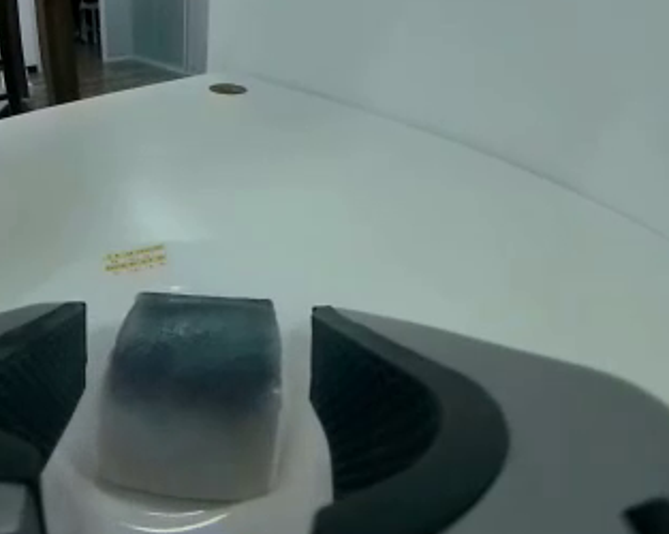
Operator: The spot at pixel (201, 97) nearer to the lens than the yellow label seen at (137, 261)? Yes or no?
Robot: No
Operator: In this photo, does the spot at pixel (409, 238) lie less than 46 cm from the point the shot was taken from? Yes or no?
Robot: Yes
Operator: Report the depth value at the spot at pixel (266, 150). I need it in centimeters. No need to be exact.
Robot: ~28 cm
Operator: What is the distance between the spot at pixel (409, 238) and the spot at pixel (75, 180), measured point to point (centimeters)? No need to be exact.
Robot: ~24 cm
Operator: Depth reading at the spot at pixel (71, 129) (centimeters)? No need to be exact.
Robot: ~22 cm
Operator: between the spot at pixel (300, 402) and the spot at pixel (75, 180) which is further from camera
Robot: The spot at pixel (75, 180)
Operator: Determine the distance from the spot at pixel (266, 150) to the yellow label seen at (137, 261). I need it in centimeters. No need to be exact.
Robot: ~17 cm
